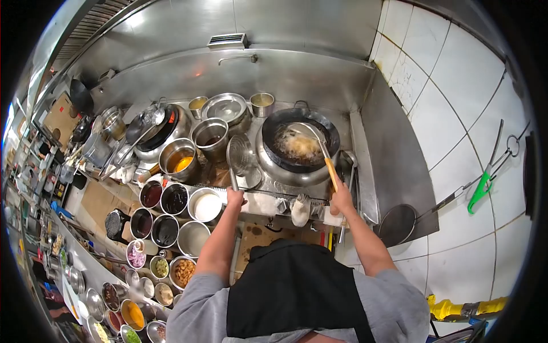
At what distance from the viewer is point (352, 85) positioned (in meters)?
0.997

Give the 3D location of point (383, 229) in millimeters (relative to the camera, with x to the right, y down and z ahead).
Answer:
(490, 234, 615)

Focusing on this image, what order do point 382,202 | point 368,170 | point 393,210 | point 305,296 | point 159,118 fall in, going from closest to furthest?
point 305,296, point 393,210, point 382,202, point 368,170, point 159,118

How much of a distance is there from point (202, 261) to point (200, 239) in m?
0.357

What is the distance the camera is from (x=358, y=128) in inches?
42.00

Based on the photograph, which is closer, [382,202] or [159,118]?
[382,202]

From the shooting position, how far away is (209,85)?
1.244 meters

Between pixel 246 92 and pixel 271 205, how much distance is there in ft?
2.880

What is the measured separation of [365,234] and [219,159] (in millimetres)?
882

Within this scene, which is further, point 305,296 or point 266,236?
point 266,236

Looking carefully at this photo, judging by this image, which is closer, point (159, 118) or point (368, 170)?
point (368, 170)

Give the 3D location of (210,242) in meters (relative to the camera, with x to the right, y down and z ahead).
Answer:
(-0.175, 0.200, 0.473)

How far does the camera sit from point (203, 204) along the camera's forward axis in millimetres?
804

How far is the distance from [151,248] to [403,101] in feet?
4.603

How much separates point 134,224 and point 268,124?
3.060 feet

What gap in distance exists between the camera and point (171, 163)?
90.8cm

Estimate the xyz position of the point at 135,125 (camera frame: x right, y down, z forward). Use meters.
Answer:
(-0.986, -0.369, 0.969)

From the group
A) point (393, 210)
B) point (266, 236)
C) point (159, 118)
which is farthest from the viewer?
point (266, 236)

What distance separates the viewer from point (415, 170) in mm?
533

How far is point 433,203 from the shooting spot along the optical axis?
1.301 feet

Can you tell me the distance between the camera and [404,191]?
24.11 inches

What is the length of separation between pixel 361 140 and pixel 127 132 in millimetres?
1626

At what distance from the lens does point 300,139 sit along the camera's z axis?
0.943 meters
